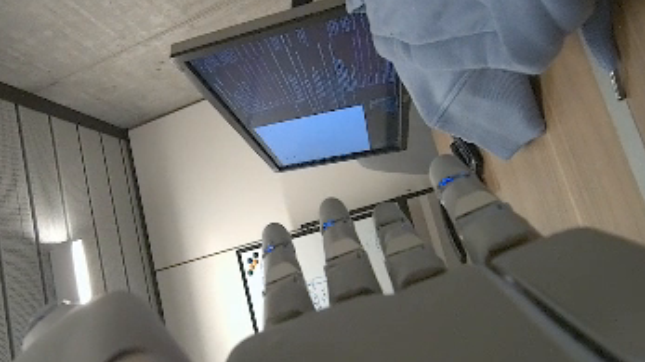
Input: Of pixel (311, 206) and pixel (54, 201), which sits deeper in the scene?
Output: pixel (311, 206)
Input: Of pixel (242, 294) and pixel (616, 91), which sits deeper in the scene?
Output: pixel (242, 294)
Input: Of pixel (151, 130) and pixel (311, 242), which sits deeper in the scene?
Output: pixel (151, 130)
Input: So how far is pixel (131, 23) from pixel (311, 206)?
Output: 1.3m
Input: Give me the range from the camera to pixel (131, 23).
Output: 1.6m
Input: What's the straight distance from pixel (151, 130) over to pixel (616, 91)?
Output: 2.6m
